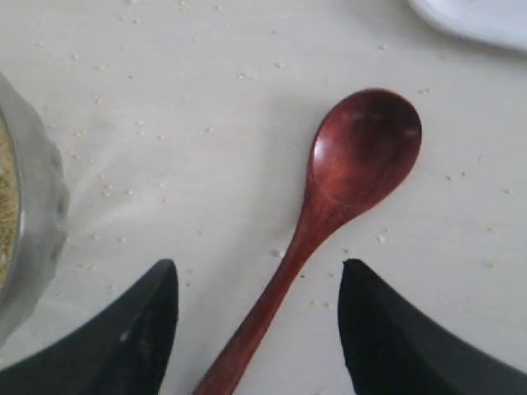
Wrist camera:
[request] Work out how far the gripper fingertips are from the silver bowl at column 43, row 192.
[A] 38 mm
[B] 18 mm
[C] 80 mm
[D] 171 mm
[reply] [C] 80 mm
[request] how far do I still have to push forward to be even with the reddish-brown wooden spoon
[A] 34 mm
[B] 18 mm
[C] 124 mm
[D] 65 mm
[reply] [D] 65 mm
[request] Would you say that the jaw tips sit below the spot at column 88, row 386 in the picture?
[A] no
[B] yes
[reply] [A] no
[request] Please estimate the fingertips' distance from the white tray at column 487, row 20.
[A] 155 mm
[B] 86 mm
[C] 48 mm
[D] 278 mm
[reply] [A] 155 mm
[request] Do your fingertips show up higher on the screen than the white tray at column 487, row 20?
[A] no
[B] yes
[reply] [A] no
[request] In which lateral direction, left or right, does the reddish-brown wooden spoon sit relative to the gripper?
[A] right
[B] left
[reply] [A] right
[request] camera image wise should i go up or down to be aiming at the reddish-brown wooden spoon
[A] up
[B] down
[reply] [A] up
